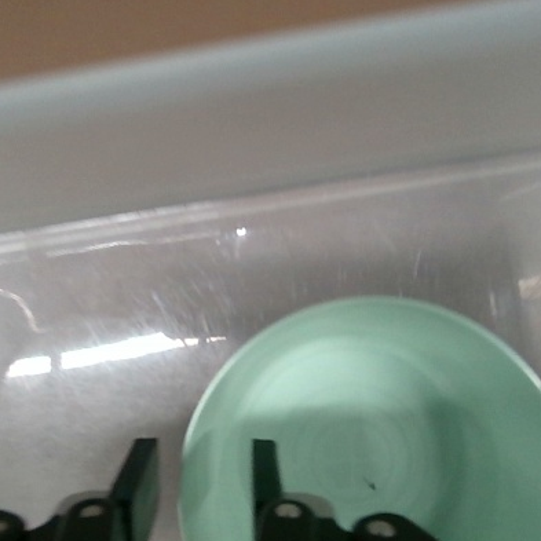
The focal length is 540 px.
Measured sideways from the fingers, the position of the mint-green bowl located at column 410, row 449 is 7.8 centimeters right.
